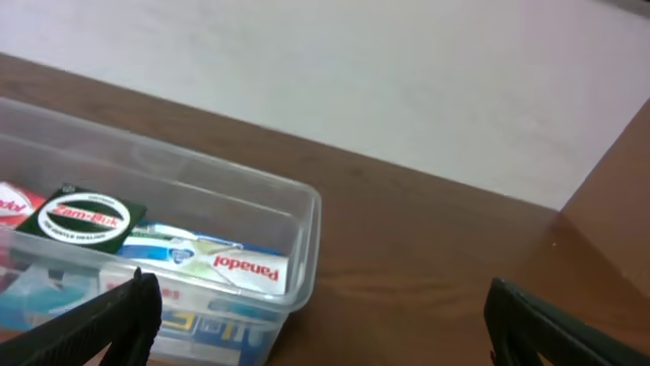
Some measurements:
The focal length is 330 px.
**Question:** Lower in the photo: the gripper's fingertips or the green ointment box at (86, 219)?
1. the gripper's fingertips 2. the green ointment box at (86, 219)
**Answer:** 1

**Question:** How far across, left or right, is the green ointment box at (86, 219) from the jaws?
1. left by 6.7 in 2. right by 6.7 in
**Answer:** 1

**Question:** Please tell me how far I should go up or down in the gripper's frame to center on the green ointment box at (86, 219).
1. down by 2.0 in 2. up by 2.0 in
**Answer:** 1

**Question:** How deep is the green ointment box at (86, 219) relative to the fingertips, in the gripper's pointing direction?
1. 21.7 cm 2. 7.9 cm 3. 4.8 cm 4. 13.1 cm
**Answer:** 4

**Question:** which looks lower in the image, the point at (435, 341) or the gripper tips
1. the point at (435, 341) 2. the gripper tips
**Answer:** 1

